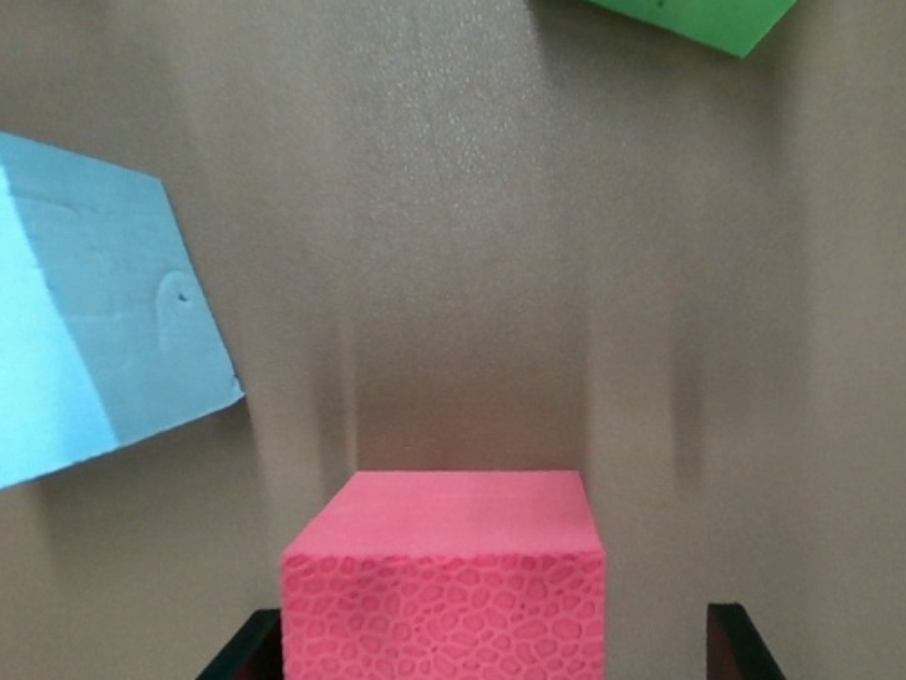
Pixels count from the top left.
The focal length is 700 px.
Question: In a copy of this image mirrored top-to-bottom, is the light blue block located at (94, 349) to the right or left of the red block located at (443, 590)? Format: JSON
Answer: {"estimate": "left"}

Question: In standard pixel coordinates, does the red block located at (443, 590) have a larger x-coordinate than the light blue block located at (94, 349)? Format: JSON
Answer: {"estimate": "yes"}

